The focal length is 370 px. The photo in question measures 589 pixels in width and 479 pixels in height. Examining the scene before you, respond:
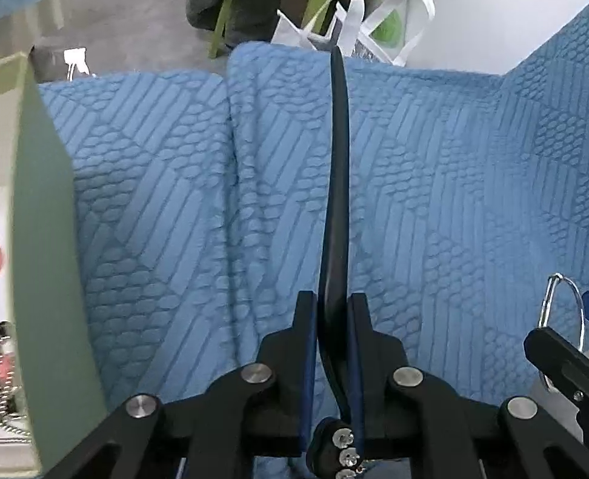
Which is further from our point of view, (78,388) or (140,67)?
(140,67)

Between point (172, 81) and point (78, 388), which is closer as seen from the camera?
point (78, 388)

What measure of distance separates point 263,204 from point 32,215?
0.153 metres

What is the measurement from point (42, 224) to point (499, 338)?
12.45 inches

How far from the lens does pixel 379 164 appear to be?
0.298 meters

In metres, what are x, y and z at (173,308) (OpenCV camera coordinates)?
(-0.072, 0.042, 0.212)

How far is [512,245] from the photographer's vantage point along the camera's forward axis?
309mm

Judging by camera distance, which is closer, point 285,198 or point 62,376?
point 62,376

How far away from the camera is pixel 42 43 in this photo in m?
0.737

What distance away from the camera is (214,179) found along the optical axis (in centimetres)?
23.7

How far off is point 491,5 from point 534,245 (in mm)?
462

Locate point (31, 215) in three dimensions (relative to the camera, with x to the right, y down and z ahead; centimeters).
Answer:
(-11.0, -0.7, 12.7)

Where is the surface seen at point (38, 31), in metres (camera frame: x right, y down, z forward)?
(-0.571, -0.426, 0.571)

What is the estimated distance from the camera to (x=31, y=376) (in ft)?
0.314

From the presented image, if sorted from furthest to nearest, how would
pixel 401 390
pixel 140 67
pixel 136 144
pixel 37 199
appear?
pixel 140 67 > pixel 136 144 > pixel 37 199 > pixel 401 390

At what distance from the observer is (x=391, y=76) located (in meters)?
0.352

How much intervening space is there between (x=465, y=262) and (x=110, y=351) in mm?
267

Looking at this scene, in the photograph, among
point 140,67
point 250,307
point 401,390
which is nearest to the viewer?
point 401,390

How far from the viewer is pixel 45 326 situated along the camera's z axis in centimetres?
12.3

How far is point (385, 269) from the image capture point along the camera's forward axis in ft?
0.847

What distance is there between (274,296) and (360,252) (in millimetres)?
72

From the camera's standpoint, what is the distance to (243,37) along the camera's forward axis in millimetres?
796

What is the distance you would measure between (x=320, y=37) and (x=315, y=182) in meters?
0.396
